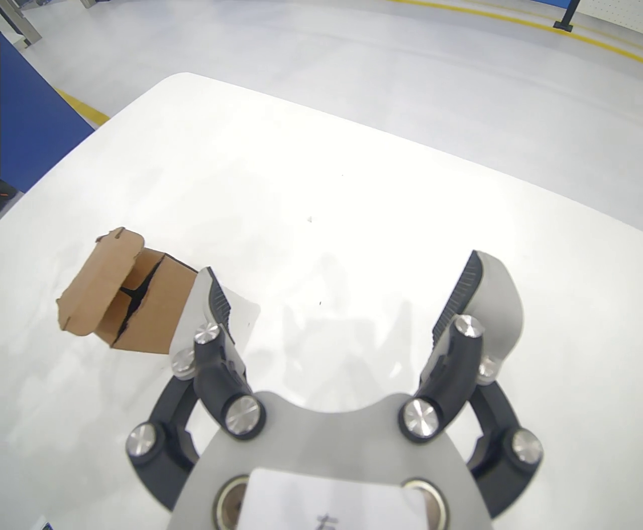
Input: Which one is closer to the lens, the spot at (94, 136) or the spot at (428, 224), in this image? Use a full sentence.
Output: Of the two, the spot at (94, 136) and the spot at (428, 224), the one nearest the camera is the spot at (428, 224).
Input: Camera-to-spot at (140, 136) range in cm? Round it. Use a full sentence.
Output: Along the camera's viewing axis, the spot at (140, 136) is 42 centimeters out.
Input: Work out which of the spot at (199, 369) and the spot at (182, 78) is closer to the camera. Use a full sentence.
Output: Of the spot at (199, 369) and the spot at (182, 78), nearest the camera position is the spot at (199, 369).
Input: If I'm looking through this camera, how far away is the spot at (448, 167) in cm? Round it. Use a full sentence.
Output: Relative to the camera, the spot at (448, 167) sits at a depth of 31 centimeters.
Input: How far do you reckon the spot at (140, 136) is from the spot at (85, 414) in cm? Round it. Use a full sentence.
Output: Measured in 3D, the distance from the spot at (140, 136) to the spot at (85, 414) is 45 centimeters.
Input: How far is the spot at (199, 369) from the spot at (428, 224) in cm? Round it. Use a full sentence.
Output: In the real scene, the spot at (199, 369) and the spot at (428, 224) are separated by 27 centimeters, point to point.
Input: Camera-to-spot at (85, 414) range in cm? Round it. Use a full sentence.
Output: The distance from the camera to the spot at (85, 414) comes out to 22 centimeters.
